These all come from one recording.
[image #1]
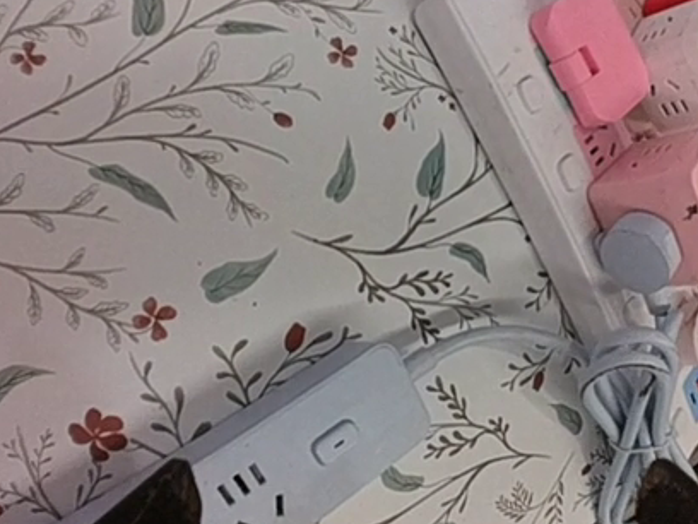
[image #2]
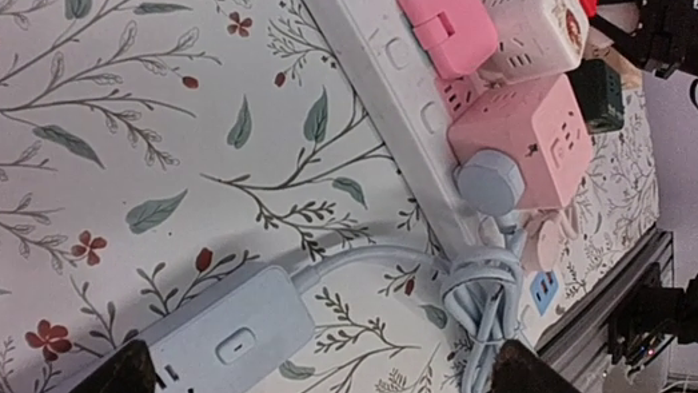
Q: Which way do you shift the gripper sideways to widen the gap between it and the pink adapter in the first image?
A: left
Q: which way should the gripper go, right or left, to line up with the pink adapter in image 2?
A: right
